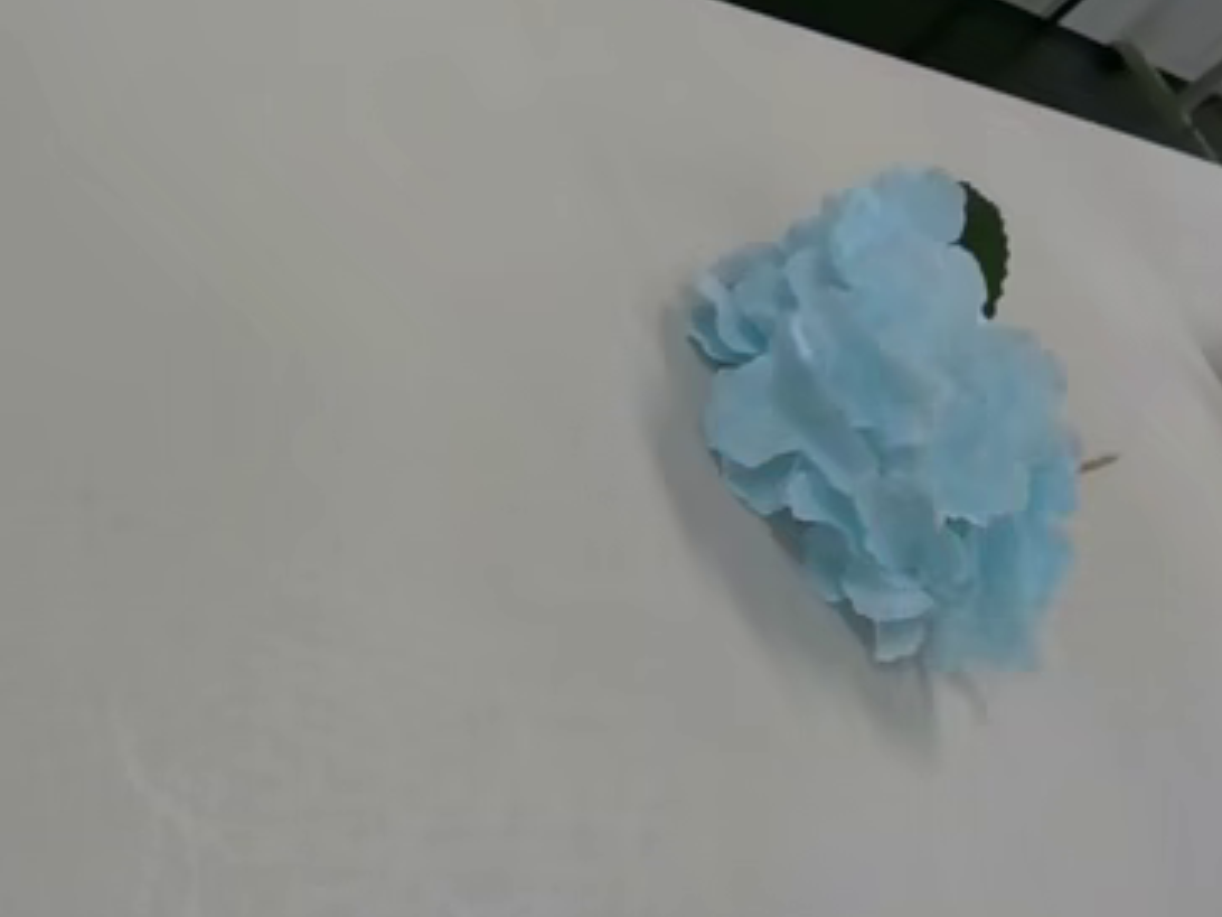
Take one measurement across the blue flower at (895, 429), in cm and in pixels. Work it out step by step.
Physical size ≈ 15.8 cm
Edges: (790, 233), (1022, 665)
Apparent size = √((1022 - 790)² + (665 - 233)²) = 490 px
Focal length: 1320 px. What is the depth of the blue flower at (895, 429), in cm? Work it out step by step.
Depth = focal length × physical size / apparent size = 1320 × 15.8 / 490 = 42.6 cm
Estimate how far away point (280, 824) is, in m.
0.269
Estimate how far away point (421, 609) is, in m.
0.322
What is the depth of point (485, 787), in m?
0.304
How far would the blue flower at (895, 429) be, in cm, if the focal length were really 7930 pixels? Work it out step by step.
Depth = focal length × physical size / apparent size = 7930 × 15.8 / 490 = 255.7 cm
